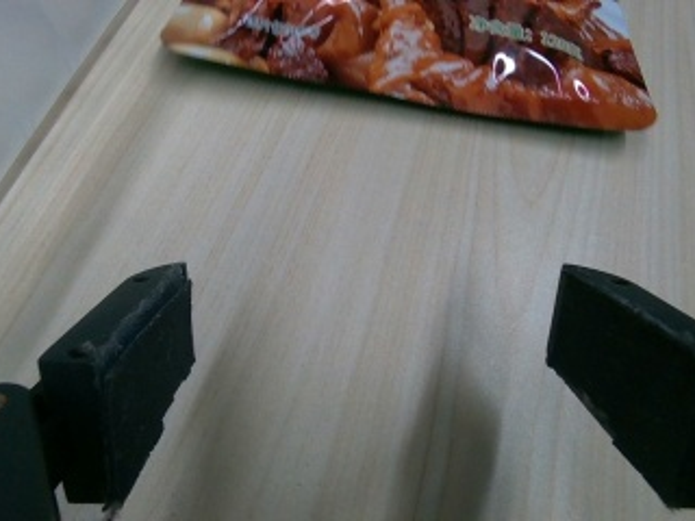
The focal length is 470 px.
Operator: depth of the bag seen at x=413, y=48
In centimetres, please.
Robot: 16.1
